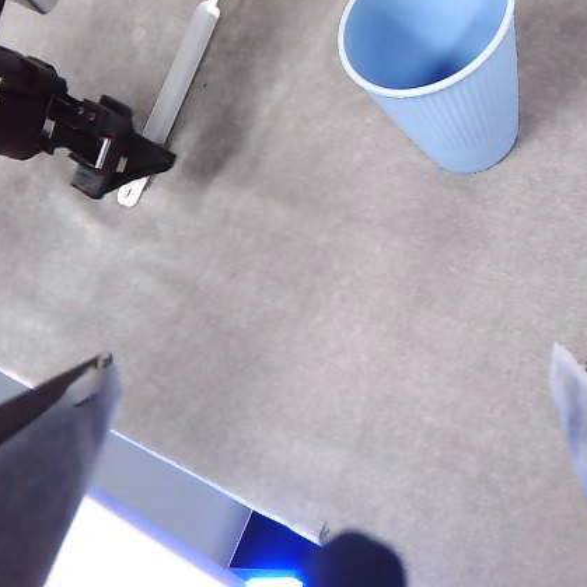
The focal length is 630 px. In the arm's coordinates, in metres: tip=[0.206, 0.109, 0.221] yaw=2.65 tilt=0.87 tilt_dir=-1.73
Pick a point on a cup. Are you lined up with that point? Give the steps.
Cup: at (425, 37)
Where the gripper would land, going straight down: (493, 473)
Gap right in the image ≈ -0.007 m
Gap up in the image ≈ 0.224 m
Image right, in the arm's axes = (cos(yaw), sin(yaw)) = (cos(2.65), sin(2.65)) = (-0.882, 0.472)
Image up, in the arm's axes = (-sin(yaw), cos(yaw)) = (-0.472, -0.882)
Move = gap right × image right + gap up × image up = -0.007 × (-0.882, 0.472) + 0.224 × (-0.472, -0.882) = (-0.100, -0.201) m
New position = tip + move = (0.206, 0.109) + (-0.100, -0.201) = (0.106, -0.092) m
Distance to move = √((-0.100)² + (-0.201)²) = 0.225 m
Lined up (within 0.02 m)? 0.225 ≥ 0.02, so no
